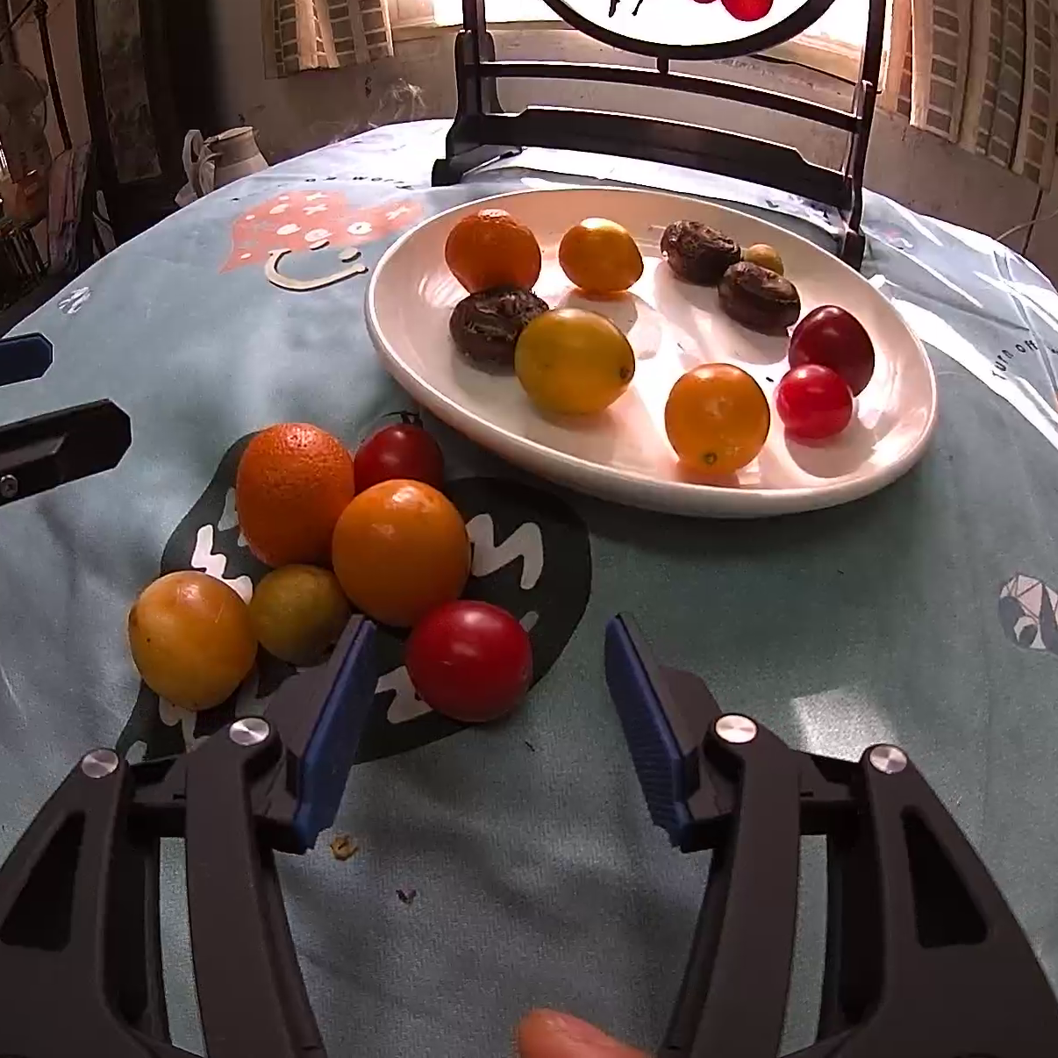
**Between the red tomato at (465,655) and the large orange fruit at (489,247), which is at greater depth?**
The farther one is the large orange fruit.

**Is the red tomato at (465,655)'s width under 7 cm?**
yes

